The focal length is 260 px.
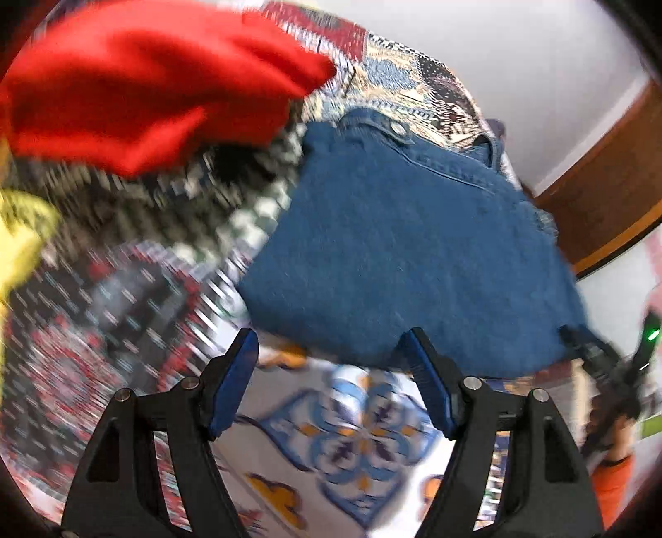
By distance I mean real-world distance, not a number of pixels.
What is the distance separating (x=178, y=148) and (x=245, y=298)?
0.314ft

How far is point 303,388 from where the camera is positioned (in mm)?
127

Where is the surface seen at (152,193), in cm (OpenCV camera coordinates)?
(-11.1, -4.5, 12.5)

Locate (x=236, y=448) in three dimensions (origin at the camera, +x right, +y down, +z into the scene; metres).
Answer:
(-0.049, 0.095, 0.101)

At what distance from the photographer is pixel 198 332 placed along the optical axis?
129 mm

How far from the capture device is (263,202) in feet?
0.608

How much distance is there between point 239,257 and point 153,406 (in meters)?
0.109

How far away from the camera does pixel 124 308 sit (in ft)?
0.449

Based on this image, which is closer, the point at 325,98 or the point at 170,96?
the point at 170,96

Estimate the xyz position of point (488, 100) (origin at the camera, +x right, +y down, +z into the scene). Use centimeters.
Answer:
(93.4, -98.5, 104.7)

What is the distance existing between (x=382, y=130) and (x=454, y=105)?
343 mm

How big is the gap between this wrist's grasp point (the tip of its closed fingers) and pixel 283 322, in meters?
0.027

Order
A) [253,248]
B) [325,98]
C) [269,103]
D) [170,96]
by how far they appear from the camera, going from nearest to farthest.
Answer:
[170,96], [269,103], [253,248], [325,98]

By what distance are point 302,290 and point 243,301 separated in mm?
36

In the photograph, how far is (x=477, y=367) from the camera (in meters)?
0.143

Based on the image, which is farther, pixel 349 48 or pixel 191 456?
pixel 349 48

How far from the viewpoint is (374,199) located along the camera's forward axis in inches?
6.89

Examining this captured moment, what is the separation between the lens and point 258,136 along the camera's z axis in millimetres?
158

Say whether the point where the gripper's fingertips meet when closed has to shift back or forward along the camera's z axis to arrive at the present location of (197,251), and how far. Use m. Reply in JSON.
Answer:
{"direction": "forward", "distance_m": 0.060}

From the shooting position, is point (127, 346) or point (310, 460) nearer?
point (310, 460)

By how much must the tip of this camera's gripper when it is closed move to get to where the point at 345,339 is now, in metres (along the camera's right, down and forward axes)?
(0.008, 0.005, 0.005)

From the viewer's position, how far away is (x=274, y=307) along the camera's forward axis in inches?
5.37

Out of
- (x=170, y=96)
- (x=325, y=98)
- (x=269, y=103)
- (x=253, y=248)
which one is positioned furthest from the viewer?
(x=325, y=98)

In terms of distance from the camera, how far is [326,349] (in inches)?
5.46

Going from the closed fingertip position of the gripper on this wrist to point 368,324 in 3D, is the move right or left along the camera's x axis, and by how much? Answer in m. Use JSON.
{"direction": "right", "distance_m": 0.021}

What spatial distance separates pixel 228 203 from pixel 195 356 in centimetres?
11.5

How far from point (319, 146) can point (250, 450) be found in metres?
0.214
